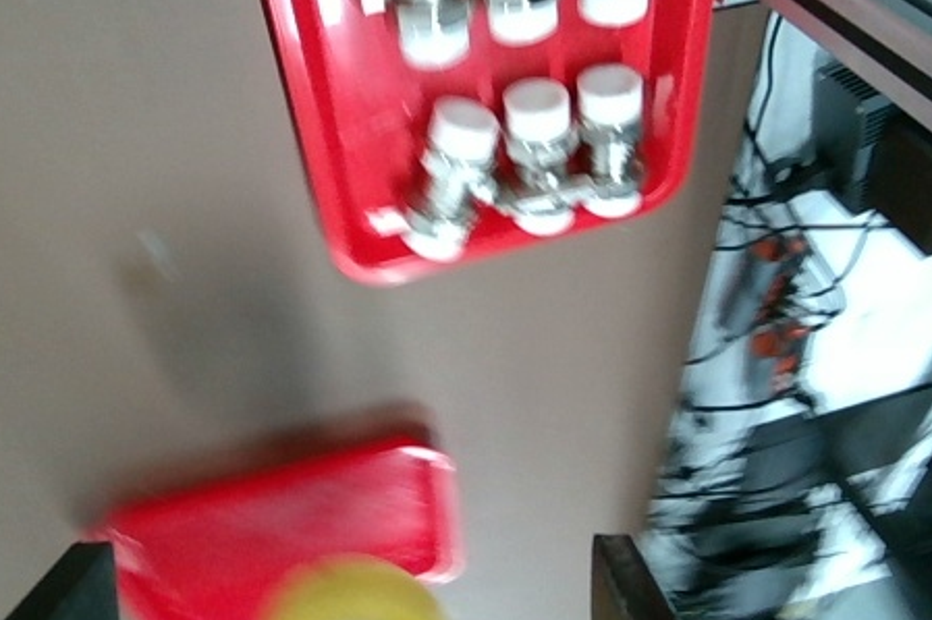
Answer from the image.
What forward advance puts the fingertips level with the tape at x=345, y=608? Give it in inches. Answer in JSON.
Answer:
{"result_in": 6.8}
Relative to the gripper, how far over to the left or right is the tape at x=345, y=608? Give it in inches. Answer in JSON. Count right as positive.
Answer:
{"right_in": -0.7}
